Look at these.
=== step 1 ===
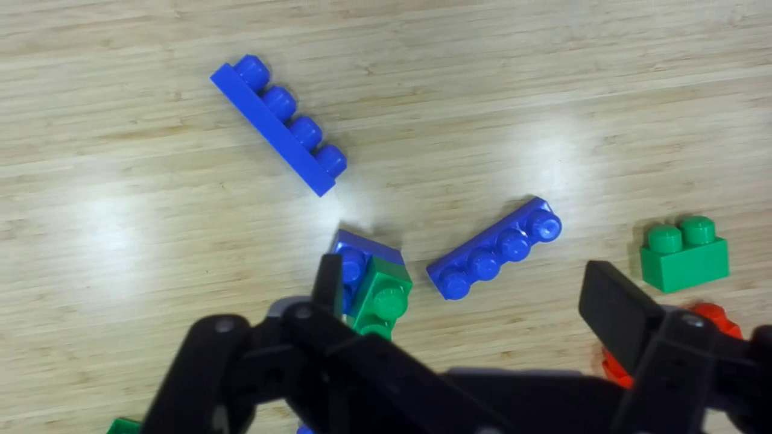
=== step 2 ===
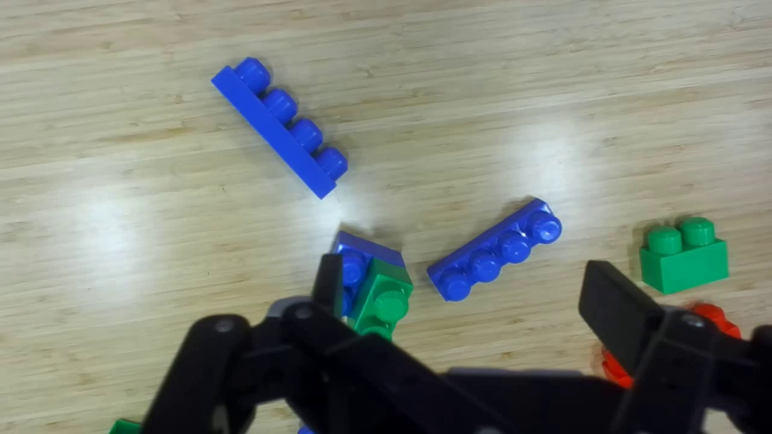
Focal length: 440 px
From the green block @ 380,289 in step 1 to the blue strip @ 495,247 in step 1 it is 12 cm.
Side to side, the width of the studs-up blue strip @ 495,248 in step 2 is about 4 cm.
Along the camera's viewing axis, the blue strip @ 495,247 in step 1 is 40 cm out.
